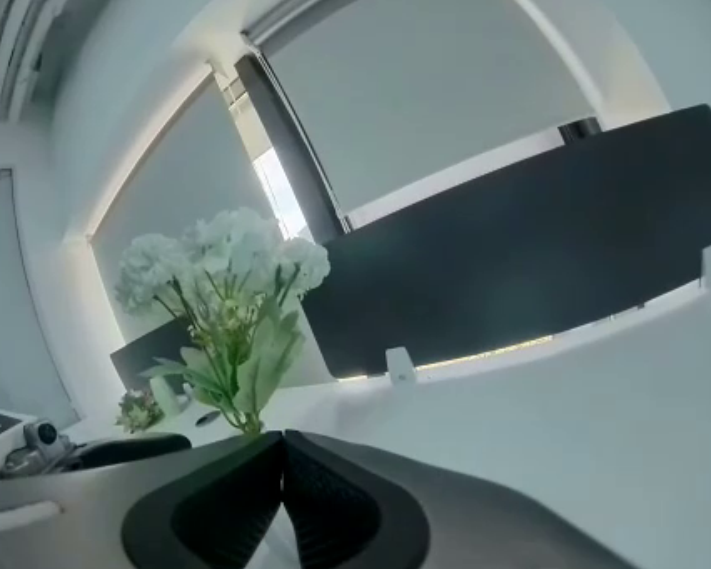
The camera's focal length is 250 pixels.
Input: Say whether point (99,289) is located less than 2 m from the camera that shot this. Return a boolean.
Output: True
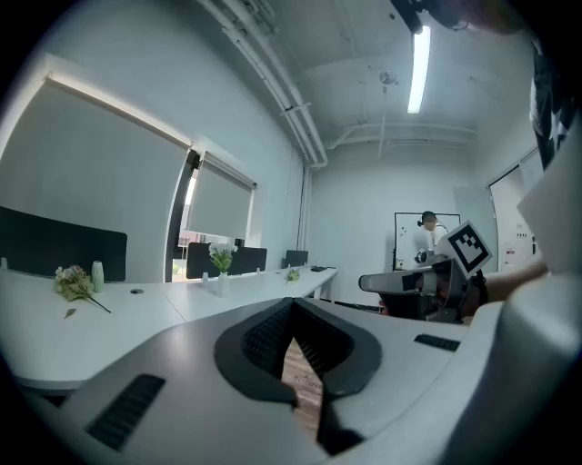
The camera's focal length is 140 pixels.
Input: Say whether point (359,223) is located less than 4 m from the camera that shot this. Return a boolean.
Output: True
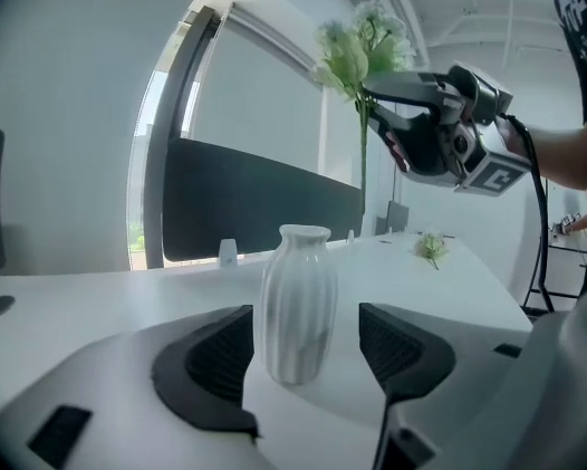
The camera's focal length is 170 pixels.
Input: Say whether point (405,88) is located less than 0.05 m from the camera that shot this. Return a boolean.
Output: False
